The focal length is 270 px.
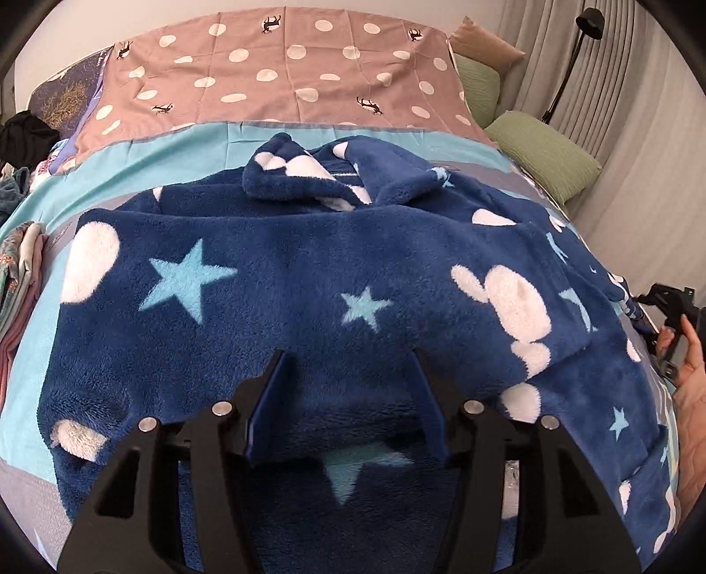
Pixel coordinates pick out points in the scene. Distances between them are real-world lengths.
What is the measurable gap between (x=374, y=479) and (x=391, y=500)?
0.47 inches

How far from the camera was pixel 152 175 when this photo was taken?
14.75 inches

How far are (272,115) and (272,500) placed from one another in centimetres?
67.8

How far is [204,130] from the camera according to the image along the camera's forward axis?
17.28 inches

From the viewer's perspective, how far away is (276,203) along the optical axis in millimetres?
186

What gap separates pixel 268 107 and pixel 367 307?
0.635 m

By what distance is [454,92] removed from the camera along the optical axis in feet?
2.803

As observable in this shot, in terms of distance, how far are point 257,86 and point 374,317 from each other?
0.786 meters

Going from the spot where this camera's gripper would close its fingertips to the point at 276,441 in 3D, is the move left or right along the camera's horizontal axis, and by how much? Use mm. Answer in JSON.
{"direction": "left", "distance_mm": 27}

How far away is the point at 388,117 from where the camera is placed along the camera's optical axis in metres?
0.678

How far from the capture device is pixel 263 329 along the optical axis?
0.384 ft

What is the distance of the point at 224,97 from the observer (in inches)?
20.68

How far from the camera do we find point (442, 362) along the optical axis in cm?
11.5

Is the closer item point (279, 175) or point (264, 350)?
point (264, 350)

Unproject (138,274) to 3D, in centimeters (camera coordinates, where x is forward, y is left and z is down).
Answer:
(12.0, 12.0, -0.8)

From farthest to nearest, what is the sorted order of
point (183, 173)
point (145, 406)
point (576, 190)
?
point (576, 190) → point (183, 173) → point (145, 406)

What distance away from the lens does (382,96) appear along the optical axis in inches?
28.51

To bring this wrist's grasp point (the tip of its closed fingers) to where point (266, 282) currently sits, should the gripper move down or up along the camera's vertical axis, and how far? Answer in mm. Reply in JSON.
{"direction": "up", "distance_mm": 38}

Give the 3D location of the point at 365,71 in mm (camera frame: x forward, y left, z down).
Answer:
(722, -50, -743)

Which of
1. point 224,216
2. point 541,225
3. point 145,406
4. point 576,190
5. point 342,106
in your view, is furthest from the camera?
point 576,190

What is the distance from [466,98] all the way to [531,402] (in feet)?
4.230

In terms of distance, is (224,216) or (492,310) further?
(224,216)

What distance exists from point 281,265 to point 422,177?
0.483 feet

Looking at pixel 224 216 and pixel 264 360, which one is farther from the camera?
pixel 224 216

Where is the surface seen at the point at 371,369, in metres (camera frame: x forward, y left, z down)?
(0.110, -0.009, 0.034)

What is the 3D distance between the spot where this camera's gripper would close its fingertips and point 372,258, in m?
0.055

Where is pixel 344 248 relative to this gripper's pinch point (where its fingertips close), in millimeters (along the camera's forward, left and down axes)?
(22, 4, -57)
